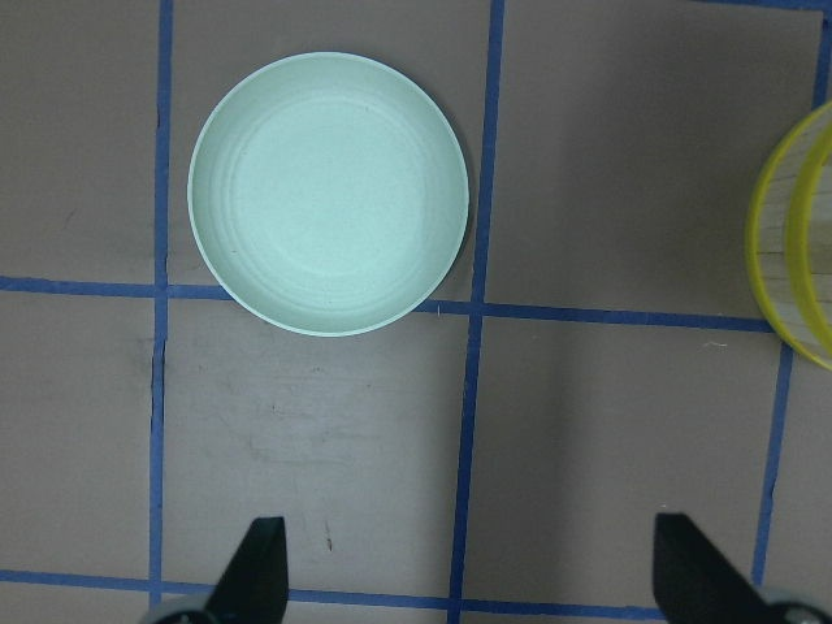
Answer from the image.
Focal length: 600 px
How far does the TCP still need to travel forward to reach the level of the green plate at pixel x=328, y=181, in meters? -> Approximately 0.303m
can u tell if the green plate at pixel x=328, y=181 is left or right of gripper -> Left
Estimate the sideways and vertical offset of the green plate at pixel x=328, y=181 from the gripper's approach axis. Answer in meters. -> Left by 0.081m; up by 0.125m
